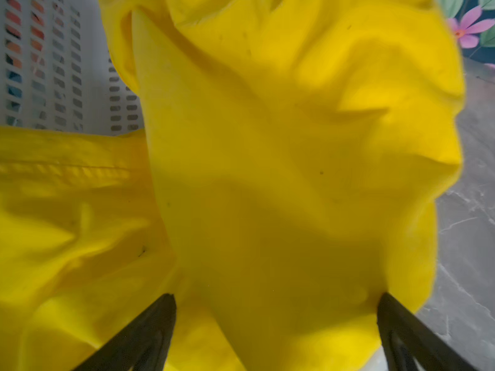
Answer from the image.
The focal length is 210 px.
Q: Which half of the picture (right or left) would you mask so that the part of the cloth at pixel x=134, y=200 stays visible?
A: right
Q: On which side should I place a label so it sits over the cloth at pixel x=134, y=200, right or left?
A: left
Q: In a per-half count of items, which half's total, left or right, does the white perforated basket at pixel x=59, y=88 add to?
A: left
